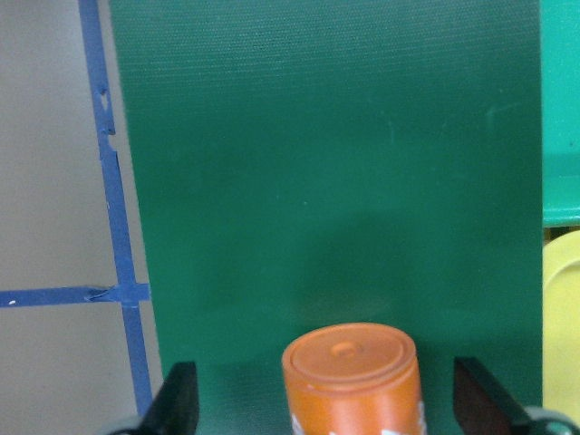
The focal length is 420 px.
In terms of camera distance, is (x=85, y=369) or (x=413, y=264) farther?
(x=85, y=369)

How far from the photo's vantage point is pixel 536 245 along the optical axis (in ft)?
0.511

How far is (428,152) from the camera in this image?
15.2 cm

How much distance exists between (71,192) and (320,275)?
153 mm

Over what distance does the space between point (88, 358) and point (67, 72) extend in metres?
0.160

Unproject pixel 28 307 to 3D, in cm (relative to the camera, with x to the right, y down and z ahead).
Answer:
(-15.1, 5.2, 24.1)

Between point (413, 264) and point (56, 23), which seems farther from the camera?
point (56, 23)

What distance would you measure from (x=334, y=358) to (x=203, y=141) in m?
0.091

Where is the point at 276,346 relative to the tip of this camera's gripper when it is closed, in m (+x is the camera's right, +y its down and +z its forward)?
(-0.018, -0.007, 0.004)

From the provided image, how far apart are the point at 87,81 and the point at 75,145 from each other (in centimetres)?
3.5

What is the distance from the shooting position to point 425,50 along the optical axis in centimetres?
14.7

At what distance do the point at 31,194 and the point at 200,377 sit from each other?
147 mm

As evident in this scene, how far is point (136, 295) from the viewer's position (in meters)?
0.237

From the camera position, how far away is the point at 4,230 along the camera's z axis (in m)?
0.235

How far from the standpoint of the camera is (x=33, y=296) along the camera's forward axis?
0.240m

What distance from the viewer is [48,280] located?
238mm

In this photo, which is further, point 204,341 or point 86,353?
point 86,353

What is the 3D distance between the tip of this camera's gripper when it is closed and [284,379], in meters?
0.017

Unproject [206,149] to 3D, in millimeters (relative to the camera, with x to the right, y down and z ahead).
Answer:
(-31, -25, 154)

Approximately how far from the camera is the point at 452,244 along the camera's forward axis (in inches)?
6.18

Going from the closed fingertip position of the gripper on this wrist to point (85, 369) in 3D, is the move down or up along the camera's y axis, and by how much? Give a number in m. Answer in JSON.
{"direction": "down", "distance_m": 0.031}

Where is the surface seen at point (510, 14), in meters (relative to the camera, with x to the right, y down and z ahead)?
(0.075, -0.070, 0.145)

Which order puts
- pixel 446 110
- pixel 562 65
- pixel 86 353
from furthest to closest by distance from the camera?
1. pixel 86 353
2. pixel 562 65
3. pixel 446 110

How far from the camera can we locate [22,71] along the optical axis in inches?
8.74

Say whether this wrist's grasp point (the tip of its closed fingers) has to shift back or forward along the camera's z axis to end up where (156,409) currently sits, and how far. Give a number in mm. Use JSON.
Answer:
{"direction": "back", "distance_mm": 45}

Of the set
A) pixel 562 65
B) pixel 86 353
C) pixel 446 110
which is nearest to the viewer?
pixel 446 110

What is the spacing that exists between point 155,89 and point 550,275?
192 millimetres
